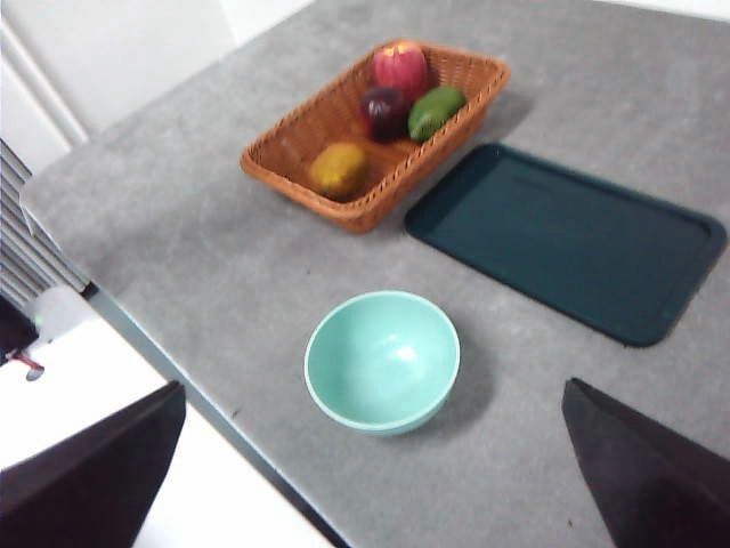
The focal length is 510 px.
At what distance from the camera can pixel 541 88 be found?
0.653 m

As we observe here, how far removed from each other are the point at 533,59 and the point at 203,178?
0.465 metres

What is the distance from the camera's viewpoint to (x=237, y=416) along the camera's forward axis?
1.452ft

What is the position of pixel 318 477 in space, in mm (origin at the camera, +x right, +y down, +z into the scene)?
(-43, 158, 397)

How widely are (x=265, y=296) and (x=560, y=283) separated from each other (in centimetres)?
28.4

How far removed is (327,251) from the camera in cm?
54.4

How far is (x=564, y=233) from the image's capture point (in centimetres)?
49.7

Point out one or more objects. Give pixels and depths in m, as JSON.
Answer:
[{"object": "red apple", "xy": [402, 67], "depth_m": 0.614}]

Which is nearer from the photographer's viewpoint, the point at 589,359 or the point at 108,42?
the point at 589,359

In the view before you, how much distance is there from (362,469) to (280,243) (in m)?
0.266

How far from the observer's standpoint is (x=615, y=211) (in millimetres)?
502

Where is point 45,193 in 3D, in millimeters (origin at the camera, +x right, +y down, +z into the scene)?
(-448, -108, 704)

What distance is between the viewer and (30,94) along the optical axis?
1.247m

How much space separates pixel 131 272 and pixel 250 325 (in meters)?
0.176

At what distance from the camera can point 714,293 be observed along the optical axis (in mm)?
432

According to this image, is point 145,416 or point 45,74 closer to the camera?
point 145,416

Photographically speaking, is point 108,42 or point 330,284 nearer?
point 330,284

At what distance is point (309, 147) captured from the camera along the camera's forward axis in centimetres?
62.5
